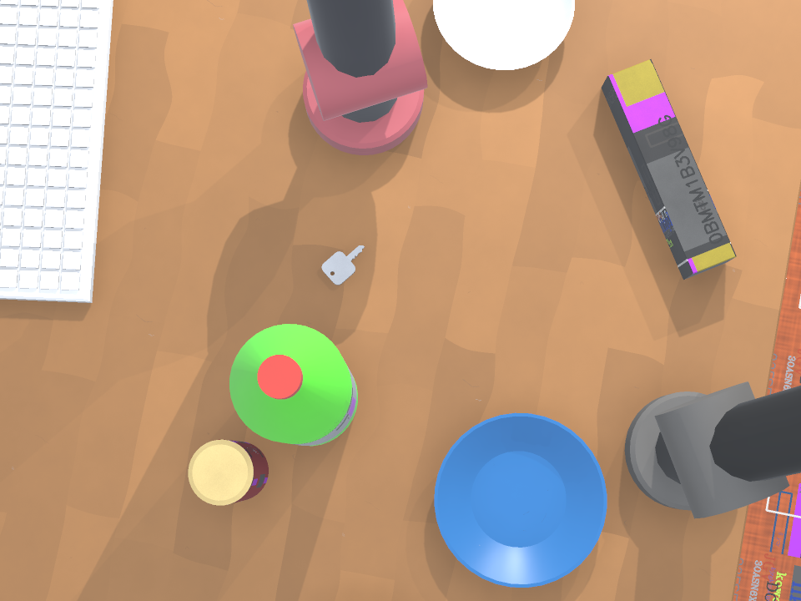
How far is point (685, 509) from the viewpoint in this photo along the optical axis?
1163mm

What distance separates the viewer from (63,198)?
3.972ft

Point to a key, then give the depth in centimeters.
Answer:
[340,265], 121.7 centimeters

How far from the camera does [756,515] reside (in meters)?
1.884

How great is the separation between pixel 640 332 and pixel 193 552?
0.453m

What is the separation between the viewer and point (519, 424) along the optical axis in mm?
1185

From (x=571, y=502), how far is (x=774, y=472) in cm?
25.0

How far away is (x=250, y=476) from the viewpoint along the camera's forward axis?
1.067 m

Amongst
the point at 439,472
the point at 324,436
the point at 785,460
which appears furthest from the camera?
the point at 439,472

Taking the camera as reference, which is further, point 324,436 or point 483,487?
point 483,487

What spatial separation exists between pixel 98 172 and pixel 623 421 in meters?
0.534

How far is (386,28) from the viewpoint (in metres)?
1.028

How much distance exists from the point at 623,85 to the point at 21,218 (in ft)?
1.848

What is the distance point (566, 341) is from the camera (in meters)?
1.212

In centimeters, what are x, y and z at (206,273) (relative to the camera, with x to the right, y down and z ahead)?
(-17.9, -2.5, 122.0)

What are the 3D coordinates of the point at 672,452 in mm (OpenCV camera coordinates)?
(216, 121, 1045)

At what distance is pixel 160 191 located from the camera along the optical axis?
1229 millimetres

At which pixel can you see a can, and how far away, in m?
(227, 472), 1.065 m

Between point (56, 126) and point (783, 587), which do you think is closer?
point (56, 126)
